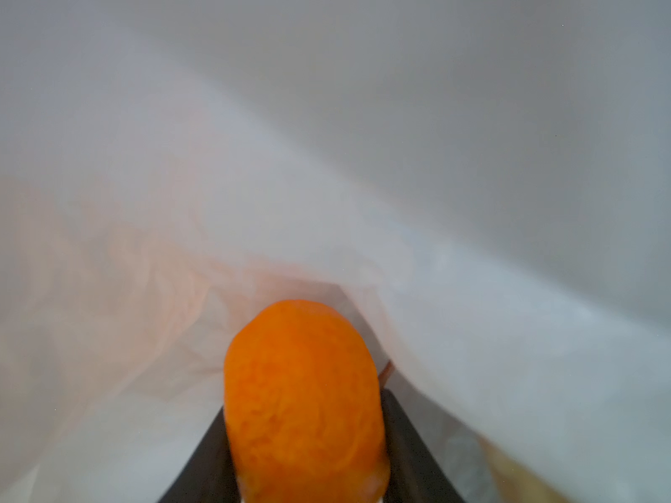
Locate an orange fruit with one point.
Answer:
(302, 392)

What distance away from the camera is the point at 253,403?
72 mm

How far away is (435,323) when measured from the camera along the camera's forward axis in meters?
0.116

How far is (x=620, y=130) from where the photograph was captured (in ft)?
0.363

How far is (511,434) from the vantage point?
10.3 cm

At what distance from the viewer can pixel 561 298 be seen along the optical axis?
0.106 m

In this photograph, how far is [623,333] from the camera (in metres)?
0.100

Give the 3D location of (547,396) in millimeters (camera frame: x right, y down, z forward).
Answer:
(72, 46, 103)

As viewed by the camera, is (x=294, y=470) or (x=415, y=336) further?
(x=415, y=336)

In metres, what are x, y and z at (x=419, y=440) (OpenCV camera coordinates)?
(0.021, 0.045, 0.074)

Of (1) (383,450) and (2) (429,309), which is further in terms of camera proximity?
(2) (429,309)

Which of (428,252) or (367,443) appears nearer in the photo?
(367,443)

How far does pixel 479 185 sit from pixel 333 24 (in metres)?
0.119

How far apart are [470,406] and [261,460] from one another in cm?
7.9

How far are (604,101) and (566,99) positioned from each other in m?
0.012

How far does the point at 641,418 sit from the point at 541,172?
8.1 centimetres

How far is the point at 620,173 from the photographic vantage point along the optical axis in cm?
10.9

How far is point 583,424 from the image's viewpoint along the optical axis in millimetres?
99
